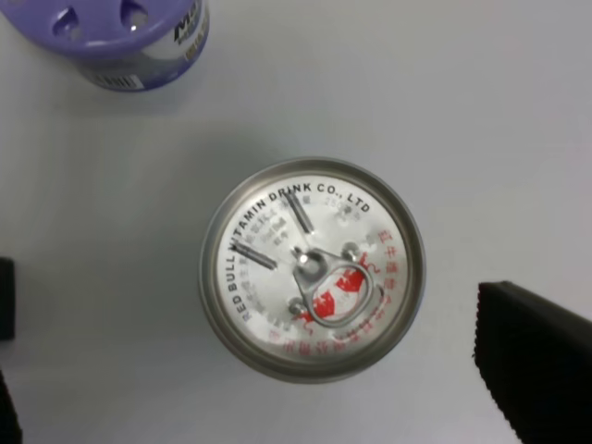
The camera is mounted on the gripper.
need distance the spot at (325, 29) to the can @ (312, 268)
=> A string stretched from the spot at (325, 29) to the can @ (312, 268) would measure 14.0 cm.
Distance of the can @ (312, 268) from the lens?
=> Looking through the camera, the can @ (312, 268) is about 14.6 cm away.
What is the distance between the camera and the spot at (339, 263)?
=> The range from the camera to the spot at (339, 263) is 14.6 cm.
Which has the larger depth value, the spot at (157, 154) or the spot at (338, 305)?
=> Of the spot at (157, 154) and the spot at (338, 305), the one with the larger depth is the spot at (157, 154).
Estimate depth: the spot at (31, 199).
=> The depth of the spot at (31, 199) is 22.7 cm.
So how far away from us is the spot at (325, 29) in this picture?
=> Relative to the camera, the spot at (325, 29) sits at a depth of 24.8 cm.
